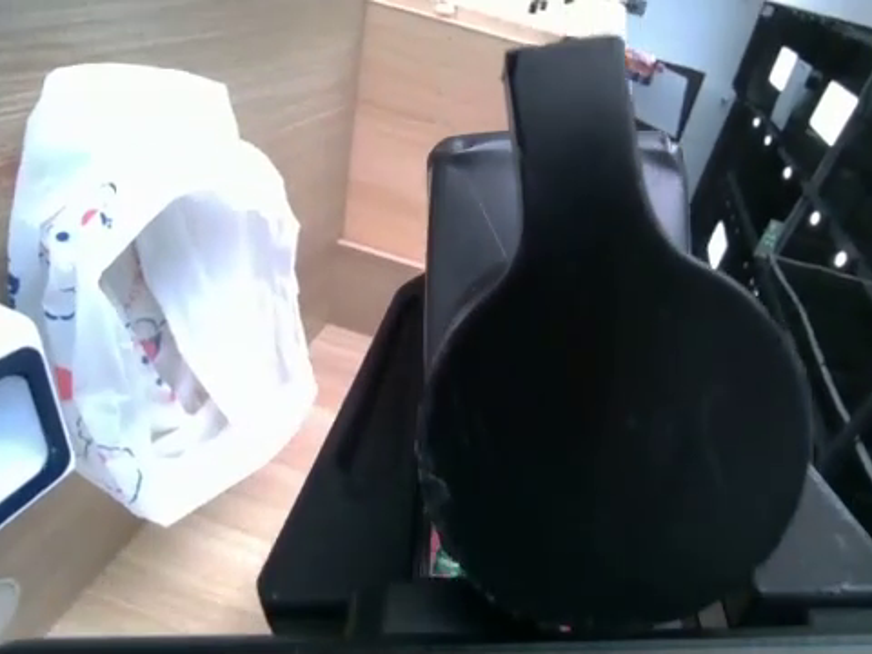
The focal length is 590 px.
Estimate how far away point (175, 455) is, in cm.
46.4
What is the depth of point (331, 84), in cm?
68.0
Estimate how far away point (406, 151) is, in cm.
78.5
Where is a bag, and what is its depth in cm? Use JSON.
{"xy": [126, 173], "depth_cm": 33.1}
